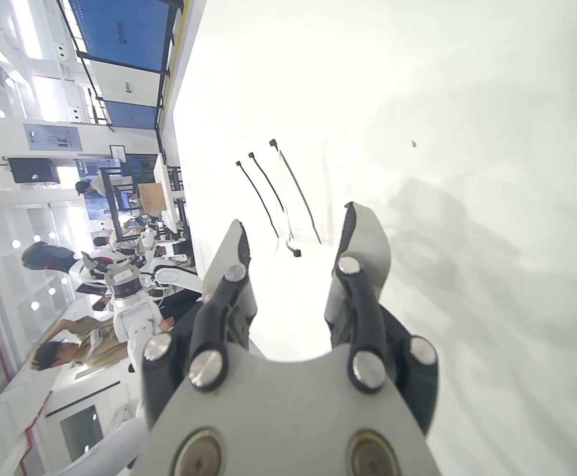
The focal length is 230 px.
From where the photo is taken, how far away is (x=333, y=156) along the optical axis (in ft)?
0.554

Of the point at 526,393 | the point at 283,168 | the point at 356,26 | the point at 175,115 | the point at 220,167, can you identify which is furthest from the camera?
the point at 175,115

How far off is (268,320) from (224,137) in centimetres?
31.1

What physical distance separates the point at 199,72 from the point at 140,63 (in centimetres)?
393.3

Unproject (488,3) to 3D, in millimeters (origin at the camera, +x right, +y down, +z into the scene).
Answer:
(87, -101, 80)

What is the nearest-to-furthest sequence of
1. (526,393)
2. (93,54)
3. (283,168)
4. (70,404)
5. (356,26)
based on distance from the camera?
(526,393) < (356,26) < (283,168) < (93,54) < (70,404)

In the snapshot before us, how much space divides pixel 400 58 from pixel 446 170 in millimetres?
70

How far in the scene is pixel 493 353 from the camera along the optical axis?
0.111 m

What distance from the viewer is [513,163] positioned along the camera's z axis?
86 millimetres

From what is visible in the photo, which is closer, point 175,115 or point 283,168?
point 283,168

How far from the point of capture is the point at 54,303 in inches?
166.02

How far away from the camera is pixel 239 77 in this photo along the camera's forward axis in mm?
264

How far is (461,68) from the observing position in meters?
0.093

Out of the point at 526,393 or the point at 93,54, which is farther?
the point at 93,54

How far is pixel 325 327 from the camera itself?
228mm

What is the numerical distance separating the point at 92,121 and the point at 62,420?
205.53 inches

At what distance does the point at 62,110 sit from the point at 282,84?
232.93 inches

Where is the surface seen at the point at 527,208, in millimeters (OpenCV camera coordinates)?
(103, -13, 87)

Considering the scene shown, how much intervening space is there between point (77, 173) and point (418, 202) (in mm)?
5953

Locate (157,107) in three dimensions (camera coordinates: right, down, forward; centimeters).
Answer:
(-250.1, -253.2, 395.0)

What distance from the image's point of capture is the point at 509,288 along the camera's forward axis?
0.100m

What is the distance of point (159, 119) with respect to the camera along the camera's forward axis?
4.311 metres
